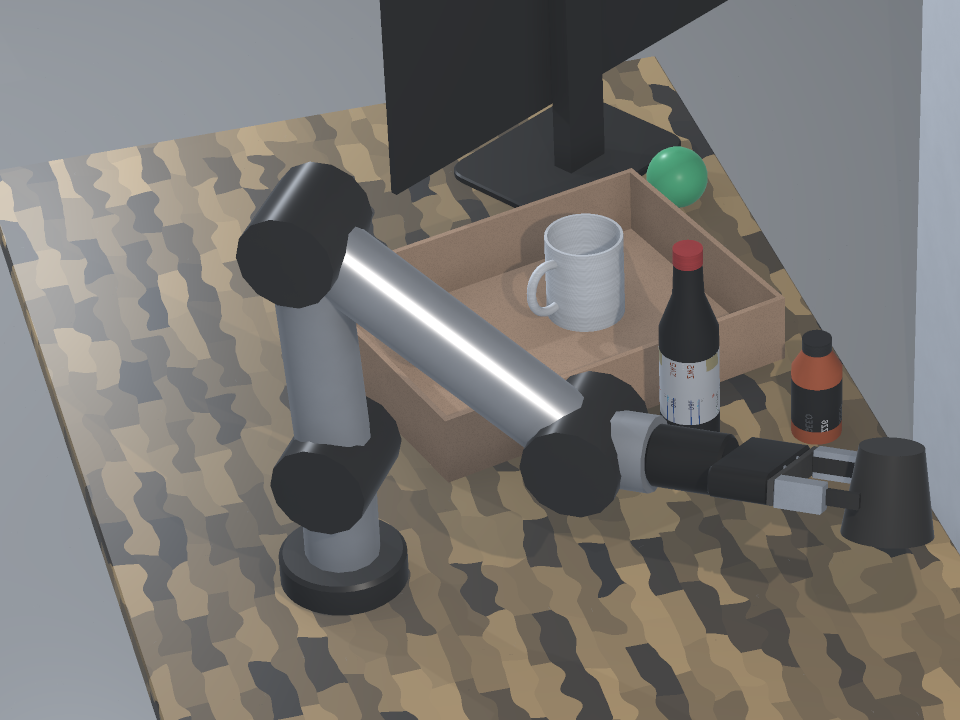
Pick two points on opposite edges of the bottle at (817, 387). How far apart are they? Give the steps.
Real size ≈ 5.0 cm
Endpoints: (791, 387), (841, 387)
Apparent size = 841 - 791 = 50 px
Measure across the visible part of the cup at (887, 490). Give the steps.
Real size ≈ 10.2 cm
Endpoints: (887, 437), (887, 547)
Apparent size = 547 - 437 = 110 px
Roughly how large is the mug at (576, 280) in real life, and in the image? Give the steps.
Real size ≈ 12.3 cm
Endpoints: (576, 214), (576, 330)
Apparent size = 330 - 214 = 116 px
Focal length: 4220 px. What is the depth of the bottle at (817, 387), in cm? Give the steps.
Depth = focal length · real size / apparent size = 4220 · 5.0 / 50 = 422.0 cm
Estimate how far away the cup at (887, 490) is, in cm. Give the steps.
Depth = focal length · real size / apparent size = 4220 · 10.2 / 110 = 391.3 cm
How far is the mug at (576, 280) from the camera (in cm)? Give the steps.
Depth = focal length · real size / apparent size = 4220 · 12.3 / 116 = 447.5 cm
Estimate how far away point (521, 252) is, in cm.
451.2
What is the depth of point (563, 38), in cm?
456.6
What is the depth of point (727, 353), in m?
4.321
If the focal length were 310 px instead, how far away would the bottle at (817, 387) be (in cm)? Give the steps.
Depth = focal length · real size / apparent size = 310 · 5.0 / 50 = 31.0 cm
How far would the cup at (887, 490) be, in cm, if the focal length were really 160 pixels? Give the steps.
Depth = focal length · real size / apparent size = 160 · 10.2 / 110 = 14.8 cm
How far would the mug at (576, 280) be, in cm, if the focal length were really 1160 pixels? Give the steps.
Depth = focal length · real size / apparent size = 1160 · 12.3 / 116 = 123.0 cm
